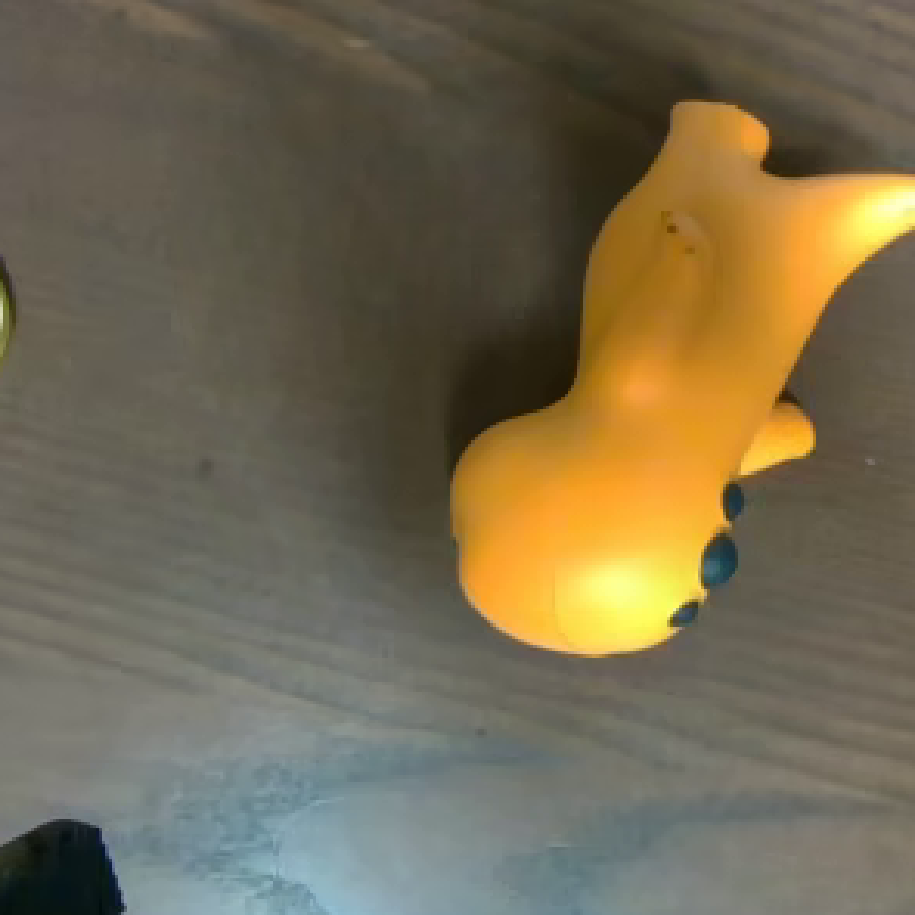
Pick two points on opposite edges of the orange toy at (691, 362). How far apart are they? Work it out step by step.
Physical size ~ 12.8 cm
Edges: (523, 639), (802, 181)
Size in pixels = sqrt((802 - 523)**2 + (639 - 181)**2) = 536 px
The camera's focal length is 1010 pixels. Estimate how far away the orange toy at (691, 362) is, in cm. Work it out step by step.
Depth = focal length * physical size / size in pixels = 1010 * 12.8 / 536 = 24.1 cm
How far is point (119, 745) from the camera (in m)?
0.265
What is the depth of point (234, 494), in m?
0.274
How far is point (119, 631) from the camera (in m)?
0.267
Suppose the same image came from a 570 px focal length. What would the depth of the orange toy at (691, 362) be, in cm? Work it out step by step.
Depth = focal length * physical size / size in pixels = 570 * 12.8 / 536 = 13.6 cm
